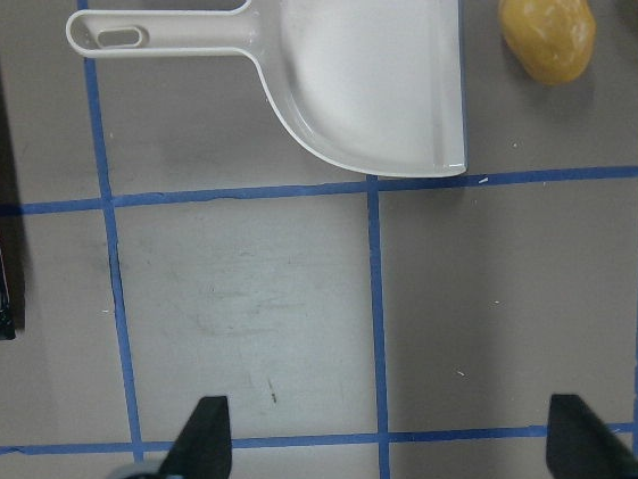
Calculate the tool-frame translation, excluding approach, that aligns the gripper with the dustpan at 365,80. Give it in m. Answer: left 0.007 m; up 0.138 m
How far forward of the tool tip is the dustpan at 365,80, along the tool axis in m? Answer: 0.330 m
